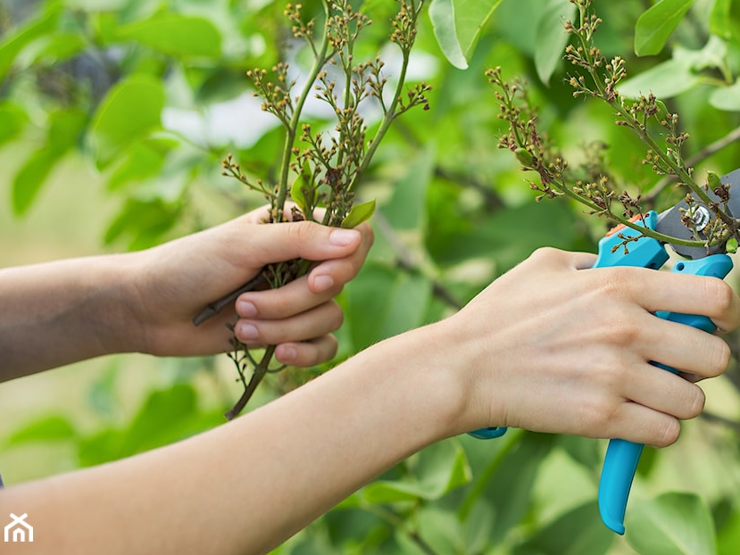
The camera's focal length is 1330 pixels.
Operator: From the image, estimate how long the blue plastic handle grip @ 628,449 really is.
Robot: 131mm.
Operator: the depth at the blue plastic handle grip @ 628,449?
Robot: 596mm.
